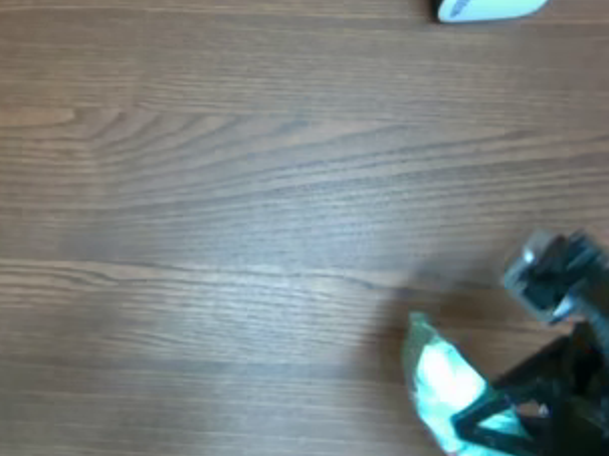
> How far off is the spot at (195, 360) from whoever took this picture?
About 48.4 centimetres
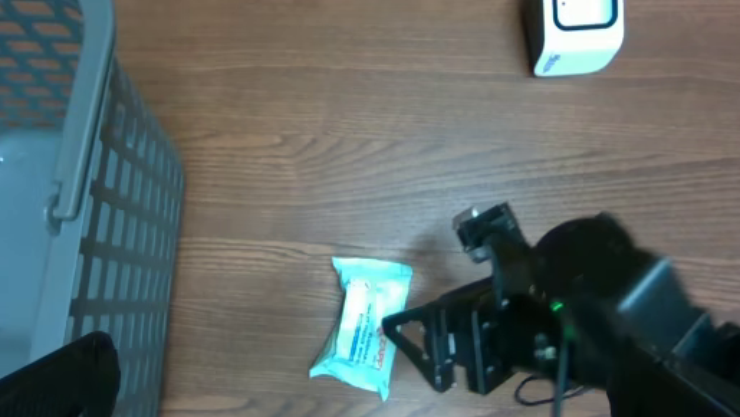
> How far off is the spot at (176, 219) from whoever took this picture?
About 46.1 centimetres
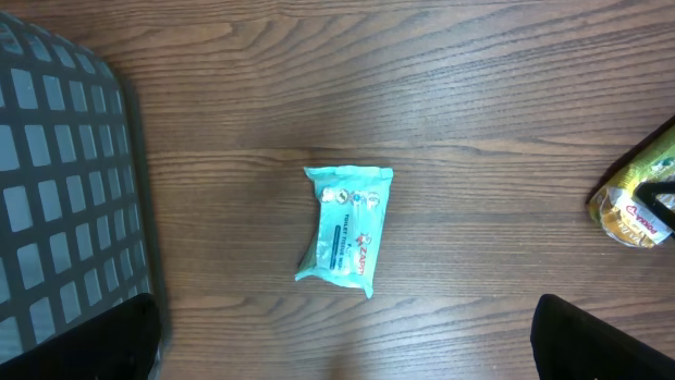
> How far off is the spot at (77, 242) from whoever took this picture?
About 25.5 centimetres
